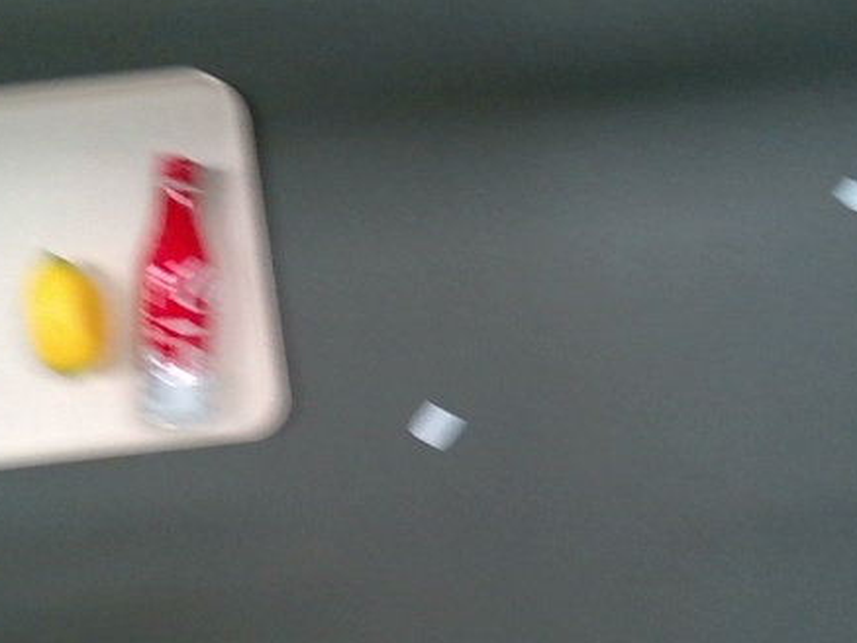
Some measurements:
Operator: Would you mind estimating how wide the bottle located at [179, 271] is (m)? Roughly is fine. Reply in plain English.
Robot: Width-wise, the bottle located at [179, 271] comes in at 0.05 m.
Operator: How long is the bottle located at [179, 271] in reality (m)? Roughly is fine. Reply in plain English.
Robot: The estimated length of the bottle located at [179, 271] is 0.20 m.
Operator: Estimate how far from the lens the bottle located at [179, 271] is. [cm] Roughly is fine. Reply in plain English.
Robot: Along the camera's viewing axis, the bottle located at [179, 271] is 53 cm out.
